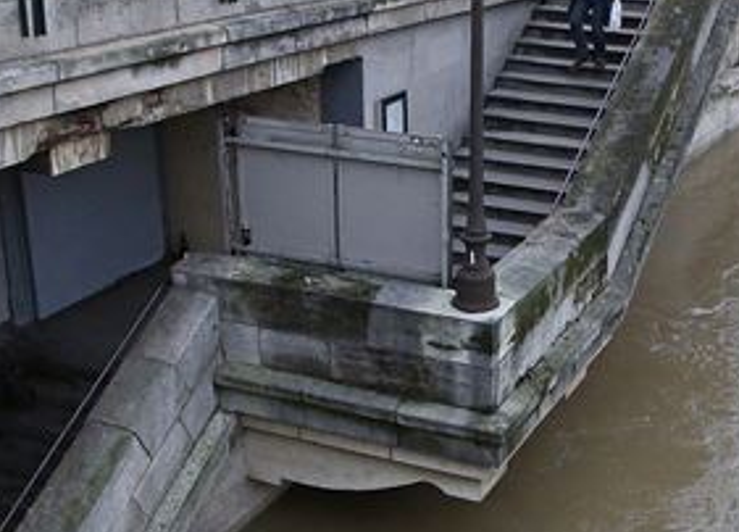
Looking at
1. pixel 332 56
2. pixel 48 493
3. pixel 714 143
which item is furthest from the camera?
pixel 714 143

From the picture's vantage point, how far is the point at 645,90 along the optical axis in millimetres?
11496

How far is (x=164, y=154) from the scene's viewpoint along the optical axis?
35.6ft

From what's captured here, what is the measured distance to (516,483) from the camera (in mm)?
10036

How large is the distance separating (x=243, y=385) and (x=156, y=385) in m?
0.66

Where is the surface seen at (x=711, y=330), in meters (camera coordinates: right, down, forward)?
(3.62, 0.68, 13.24)

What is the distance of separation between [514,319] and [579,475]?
2611 millimetres

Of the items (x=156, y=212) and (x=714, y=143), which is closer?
(x=156, y=212)

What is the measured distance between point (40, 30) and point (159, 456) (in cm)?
279

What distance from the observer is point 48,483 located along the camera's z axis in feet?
26.3

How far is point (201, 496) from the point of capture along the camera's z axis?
870 centimetres

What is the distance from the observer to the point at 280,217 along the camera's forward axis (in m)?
8.93

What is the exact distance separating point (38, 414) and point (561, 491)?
4.07m

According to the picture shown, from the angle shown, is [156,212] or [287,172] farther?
[156,212]

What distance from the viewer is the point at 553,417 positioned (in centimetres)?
1104

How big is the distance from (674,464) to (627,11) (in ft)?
17.0

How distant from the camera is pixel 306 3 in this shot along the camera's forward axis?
9620 millimetres

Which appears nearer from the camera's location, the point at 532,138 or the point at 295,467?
the point at 295,467

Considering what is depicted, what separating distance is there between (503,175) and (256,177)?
3271 mm

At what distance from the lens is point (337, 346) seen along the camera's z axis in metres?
8.30

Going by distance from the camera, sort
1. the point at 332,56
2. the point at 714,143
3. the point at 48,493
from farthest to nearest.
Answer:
the point at 714,143 → the point at 332,56 → the point at 48,493

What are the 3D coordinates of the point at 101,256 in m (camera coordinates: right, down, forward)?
(-2.22, -0.08, 10.48)

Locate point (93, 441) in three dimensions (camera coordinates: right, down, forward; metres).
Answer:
(-1.74, 1.10, 7.96)
